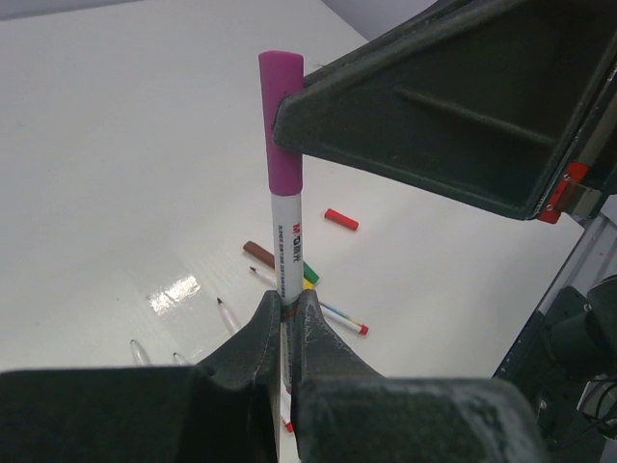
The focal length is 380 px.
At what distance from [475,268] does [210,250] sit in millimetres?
326

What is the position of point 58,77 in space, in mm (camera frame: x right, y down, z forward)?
(-305, -188, 443)

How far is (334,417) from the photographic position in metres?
0.03

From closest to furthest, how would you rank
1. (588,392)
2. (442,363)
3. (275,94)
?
(275,94), (442,363), (588,392)

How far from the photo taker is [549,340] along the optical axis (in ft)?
1.38

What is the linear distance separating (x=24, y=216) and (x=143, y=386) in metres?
0.41

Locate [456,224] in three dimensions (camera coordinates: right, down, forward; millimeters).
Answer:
(193, -14, 506)

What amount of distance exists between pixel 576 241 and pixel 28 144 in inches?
28.57

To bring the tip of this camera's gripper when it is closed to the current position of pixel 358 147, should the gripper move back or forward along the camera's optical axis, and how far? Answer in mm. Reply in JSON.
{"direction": "back", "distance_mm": 41}

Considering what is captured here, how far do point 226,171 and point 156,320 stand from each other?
19.0 centimetres

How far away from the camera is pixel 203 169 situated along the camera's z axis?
434mm

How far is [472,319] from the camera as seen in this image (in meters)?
0.43

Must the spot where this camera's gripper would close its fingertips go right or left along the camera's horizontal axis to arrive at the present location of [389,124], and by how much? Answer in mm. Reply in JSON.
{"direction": "right", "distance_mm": 30}

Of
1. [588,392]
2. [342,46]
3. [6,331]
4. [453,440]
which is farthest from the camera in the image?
[342,46]

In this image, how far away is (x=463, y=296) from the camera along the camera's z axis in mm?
445

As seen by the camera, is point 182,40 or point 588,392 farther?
point 182,40

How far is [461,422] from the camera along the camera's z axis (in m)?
0.03

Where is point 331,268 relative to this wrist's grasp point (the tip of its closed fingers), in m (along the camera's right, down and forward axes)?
(0.028, 0.012, 0.265)

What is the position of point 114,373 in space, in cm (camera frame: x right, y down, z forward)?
(-1.8, 1.3, 3.4)

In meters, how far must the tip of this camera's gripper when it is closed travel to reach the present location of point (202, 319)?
0.22

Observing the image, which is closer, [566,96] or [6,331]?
[566,96]

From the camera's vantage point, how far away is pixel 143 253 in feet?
1.18

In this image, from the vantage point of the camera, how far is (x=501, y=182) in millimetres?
114

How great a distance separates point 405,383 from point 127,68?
563mm

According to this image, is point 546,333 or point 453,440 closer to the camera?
point 453,440

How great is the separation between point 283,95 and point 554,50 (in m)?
0.07

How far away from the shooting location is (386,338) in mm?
388
